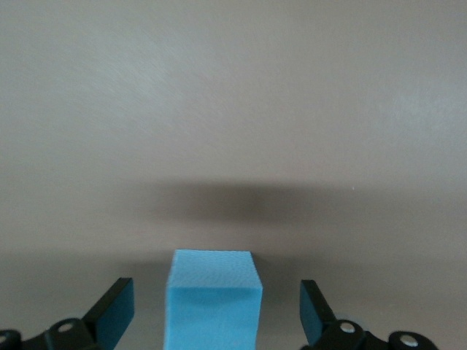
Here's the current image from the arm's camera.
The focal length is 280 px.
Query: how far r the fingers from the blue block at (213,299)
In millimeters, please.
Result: 9 millimeters
